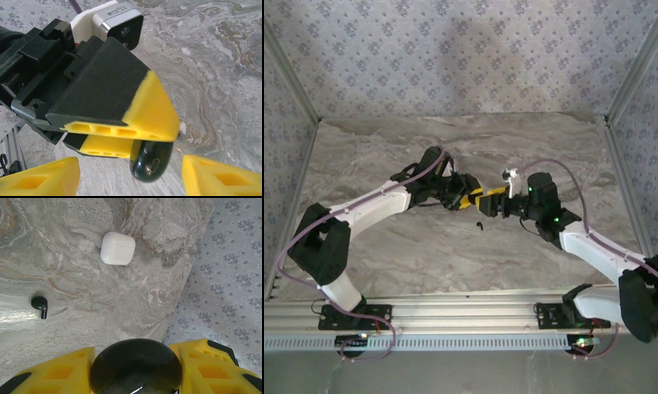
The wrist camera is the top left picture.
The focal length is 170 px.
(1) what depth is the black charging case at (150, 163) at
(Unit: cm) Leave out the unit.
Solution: 10.0
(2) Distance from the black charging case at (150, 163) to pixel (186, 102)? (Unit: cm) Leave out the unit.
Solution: 22.2
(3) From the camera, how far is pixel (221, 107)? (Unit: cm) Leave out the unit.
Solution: 26.4
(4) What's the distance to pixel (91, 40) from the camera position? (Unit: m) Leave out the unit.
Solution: 0.109
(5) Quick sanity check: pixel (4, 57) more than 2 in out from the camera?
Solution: yes
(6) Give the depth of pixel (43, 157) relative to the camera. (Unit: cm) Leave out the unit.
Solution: 44.3
